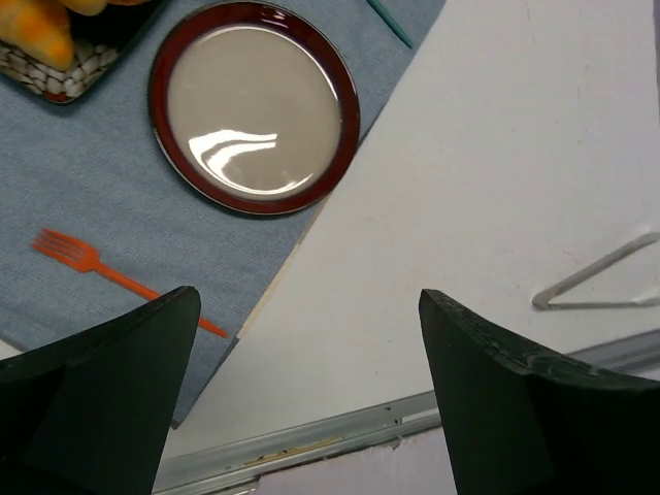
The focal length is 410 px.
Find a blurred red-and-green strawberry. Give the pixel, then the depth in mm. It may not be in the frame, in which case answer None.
None
